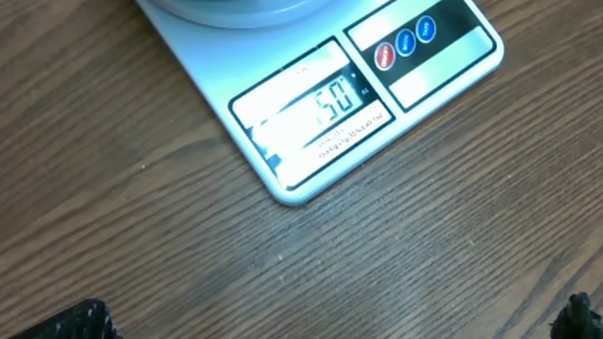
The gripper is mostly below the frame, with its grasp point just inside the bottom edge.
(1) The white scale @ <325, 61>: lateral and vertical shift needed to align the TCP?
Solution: 8 millimetres left; 14 millimetres up
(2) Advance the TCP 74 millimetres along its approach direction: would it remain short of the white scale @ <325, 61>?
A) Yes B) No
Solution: A
